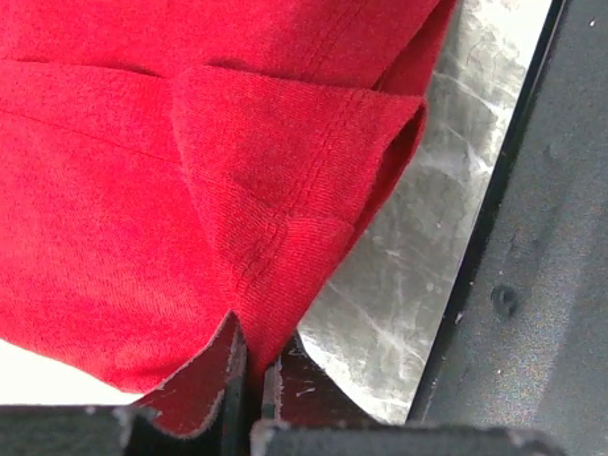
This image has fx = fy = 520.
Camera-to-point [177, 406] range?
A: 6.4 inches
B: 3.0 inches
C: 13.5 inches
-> B
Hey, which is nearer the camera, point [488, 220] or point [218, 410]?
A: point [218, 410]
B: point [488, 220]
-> A
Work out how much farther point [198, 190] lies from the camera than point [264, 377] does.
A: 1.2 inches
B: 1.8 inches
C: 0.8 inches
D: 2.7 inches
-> D
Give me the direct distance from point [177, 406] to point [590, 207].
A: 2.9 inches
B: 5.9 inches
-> B
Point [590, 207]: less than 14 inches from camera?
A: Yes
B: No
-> A
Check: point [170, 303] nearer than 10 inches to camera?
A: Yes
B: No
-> A
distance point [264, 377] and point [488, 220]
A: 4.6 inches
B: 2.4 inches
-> A
